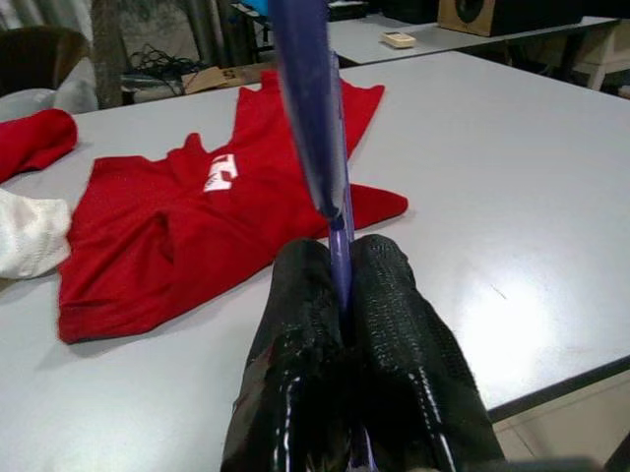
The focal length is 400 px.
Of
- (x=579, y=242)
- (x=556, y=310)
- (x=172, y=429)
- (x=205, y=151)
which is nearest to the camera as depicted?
(x=172, y=429)

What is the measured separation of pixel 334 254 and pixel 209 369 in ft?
0.549

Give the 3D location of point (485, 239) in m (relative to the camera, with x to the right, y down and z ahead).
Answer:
(0.128, 0.005, 0.296)

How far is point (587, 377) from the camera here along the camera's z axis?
203 mm

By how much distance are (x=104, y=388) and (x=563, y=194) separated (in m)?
0.371

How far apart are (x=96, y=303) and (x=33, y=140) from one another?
0.350m

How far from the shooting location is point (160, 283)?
10.45 inches

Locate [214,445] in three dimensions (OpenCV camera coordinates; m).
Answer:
(-0.047, 0.100, 0.186)

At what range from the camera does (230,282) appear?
0.264m

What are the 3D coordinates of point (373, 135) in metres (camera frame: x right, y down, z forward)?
(0.069, -0.113, 0.461)

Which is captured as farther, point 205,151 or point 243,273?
point 205,151

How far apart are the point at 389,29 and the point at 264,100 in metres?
0.610

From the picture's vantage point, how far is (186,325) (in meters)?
0.242

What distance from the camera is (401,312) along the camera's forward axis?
0.064 metres

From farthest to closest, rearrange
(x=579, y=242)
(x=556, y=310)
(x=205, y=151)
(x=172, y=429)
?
(x=205, y=151) > (x=579, y=242) > (x=556, y=310) > (x=172, y=429)

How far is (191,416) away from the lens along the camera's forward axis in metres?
0.199

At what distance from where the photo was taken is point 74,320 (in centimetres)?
24.1

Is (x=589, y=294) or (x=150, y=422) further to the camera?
(x=589, y=294)

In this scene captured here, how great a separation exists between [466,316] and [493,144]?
10.25 inches

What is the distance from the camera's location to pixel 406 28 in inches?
39.39

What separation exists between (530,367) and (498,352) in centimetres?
1.6

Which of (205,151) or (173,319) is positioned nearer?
(173,319)

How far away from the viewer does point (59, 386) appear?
214mm
